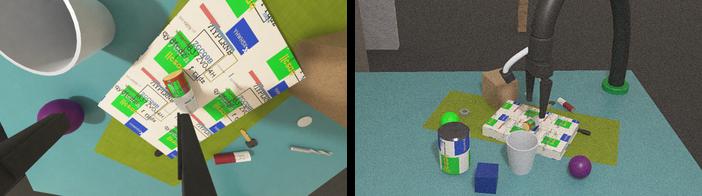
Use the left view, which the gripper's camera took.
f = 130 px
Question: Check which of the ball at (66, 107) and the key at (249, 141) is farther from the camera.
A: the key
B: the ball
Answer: A

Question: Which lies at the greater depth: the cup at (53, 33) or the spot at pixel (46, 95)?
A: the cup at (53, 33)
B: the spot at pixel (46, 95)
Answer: B

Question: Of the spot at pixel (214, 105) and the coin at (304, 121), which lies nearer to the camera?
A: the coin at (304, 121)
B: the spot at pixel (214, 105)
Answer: B

